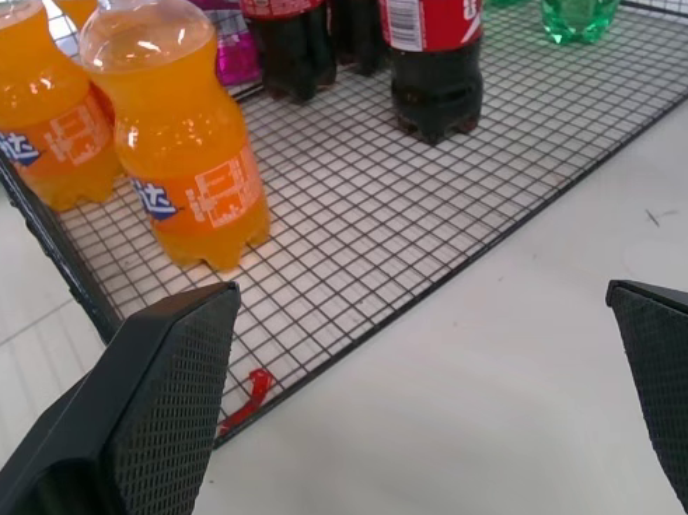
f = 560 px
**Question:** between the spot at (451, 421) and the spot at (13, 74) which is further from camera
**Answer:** spot at (13, 74)

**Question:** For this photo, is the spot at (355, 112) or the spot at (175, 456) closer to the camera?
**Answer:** spot at (175, 456)

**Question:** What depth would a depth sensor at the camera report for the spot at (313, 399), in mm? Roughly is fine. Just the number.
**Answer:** 233

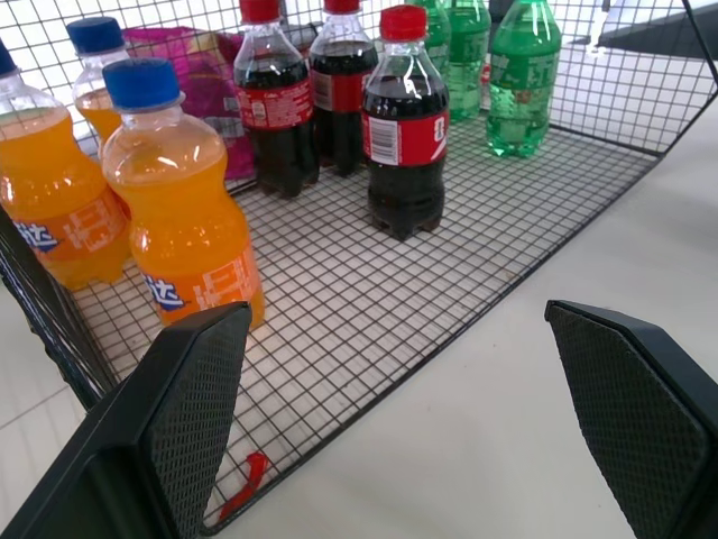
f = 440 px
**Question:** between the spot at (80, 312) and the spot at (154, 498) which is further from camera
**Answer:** spot at (80, 312)

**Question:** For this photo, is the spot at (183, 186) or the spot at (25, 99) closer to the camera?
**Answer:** spot at (183, 186)

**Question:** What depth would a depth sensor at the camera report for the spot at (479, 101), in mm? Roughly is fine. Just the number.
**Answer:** 506

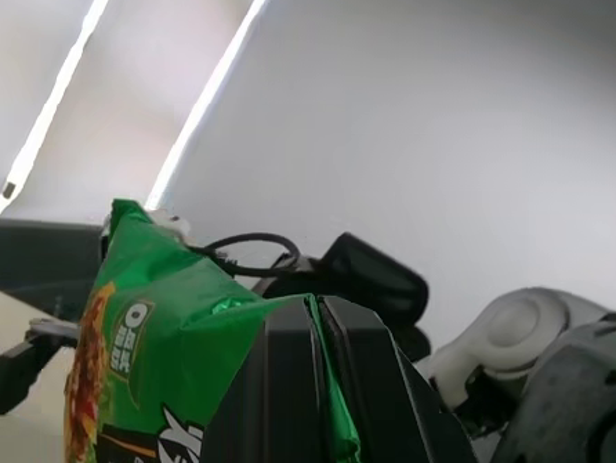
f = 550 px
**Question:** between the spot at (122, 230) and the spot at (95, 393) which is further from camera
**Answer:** spot at (122, 230)

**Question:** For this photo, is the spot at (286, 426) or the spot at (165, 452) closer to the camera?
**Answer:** spot at (286, 426)

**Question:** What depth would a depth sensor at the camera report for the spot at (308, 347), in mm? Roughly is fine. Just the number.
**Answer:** 75

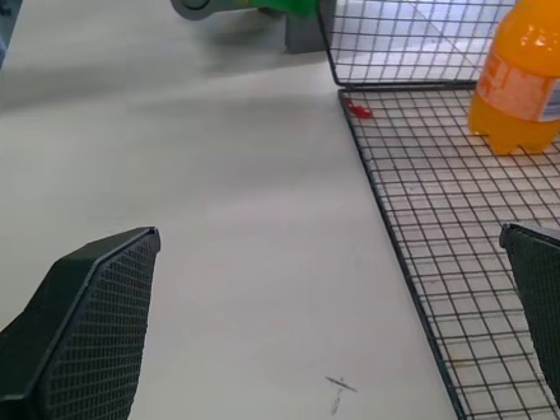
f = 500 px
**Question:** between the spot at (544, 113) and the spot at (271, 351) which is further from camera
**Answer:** spot at (544, 113)

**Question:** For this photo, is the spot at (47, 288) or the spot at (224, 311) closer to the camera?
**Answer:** spot at (47, 288)

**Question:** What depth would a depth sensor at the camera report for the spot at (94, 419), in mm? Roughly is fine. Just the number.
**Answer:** 68

